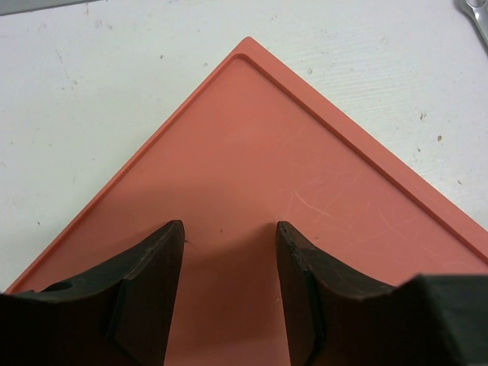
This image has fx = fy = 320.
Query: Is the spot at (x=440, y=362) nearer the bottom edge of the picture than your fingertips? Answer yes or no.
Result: Yes
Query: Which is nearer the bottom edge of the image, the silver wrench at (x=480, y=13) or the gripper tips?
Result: The gripper tips
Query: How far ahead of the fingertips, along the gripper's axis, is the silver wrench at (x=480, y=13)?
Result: Roughly 25.1 centimeters
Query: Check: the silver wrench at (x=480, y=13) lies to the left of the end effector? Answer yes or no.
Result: No
